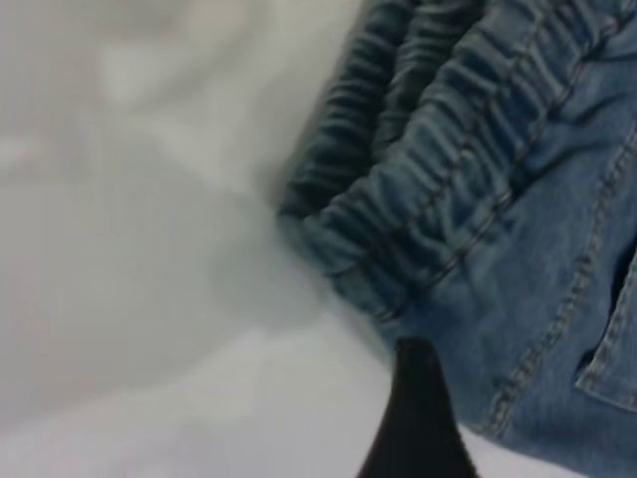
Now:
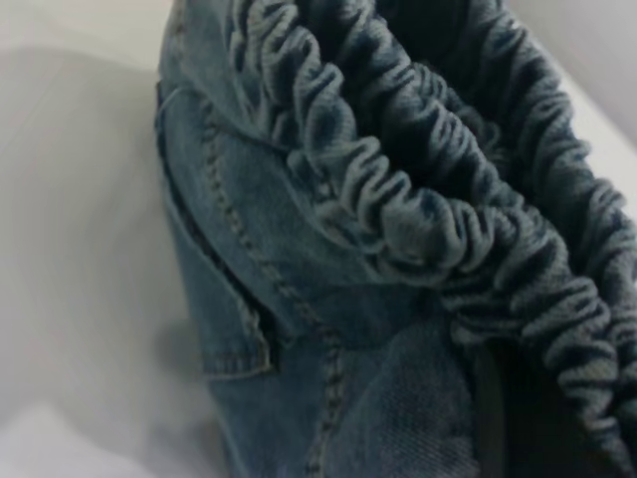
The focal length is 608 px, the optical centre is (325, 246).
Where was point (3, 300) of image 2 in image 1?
[268, 279]
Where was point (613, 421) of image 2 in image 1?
on the gripper
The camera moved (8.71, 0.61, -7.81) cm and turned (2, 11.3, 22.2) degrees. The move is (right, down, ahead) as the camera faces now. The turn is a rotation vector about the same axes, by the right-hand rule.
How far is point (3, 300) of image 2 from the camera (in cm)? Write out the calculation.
Same point in image 1: (268, 279)
Lens distortion: small
Without the rotation = (268, 279) rotated by (-2, -11.3, -22.2) degrees = (168, 345)
Parallax in x = 168 - 3 = 165 px
Pixels from centre = 168 - 325 = -157 px
Depth = (focal length * move right - pixels from centre * move ahead) / parallax = (608 * 8.71 - (-157) * (-7.81)) / 165 = (5295.68 - 1226.17) / 165 = 4069.51 / 165 = 24.7 cm
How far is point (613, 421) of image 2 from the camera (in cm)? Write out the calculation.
Same point in image 1: it moves with the camera, so can't triangulate
Depth by eye ~ 10.3 cm
